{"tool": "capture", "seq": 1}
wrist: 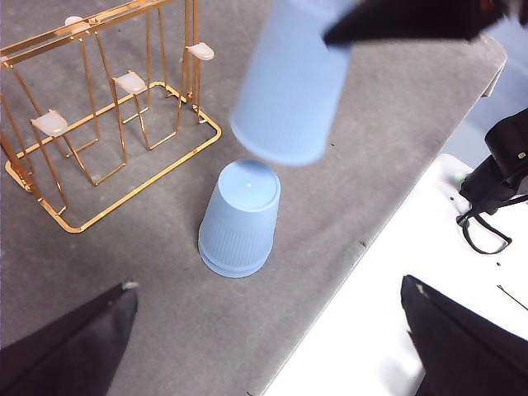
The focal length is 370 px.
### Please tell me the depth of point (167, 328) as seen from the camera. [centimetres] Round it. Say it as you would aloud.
thirty-eight centimetres

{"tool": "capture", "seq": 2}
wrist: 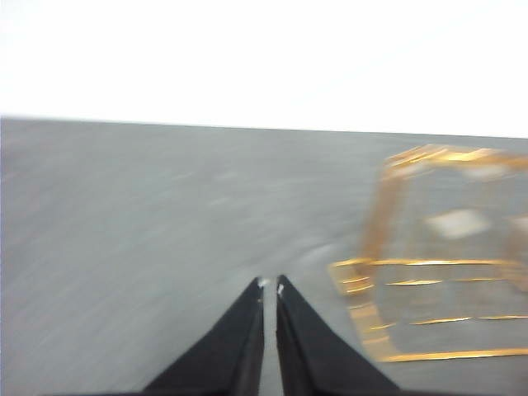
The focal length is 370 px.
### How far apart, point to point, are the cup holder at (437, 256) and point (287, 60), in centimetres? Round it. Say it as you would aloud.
forty-four centimetres

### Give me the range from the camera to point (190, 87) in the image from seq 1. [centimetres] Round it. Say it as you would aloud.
fifty-five centimetres

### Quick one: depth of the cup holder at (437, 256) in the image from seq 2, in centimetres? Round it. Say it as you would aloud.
forty-eight centimetres

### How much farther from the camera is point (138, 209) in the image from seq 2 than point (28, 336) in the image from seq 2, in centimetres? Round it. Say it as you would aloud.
sixteen centimetres

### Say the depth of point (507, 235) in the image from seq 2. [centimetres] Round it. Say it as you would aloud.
fifty-four centimetres

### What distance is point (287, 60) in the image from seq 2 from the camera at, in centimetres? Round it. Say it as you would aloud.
seventy centimetres

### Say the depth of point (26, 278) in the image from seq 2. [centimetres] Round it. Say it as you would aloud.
thirty-seven centimetres

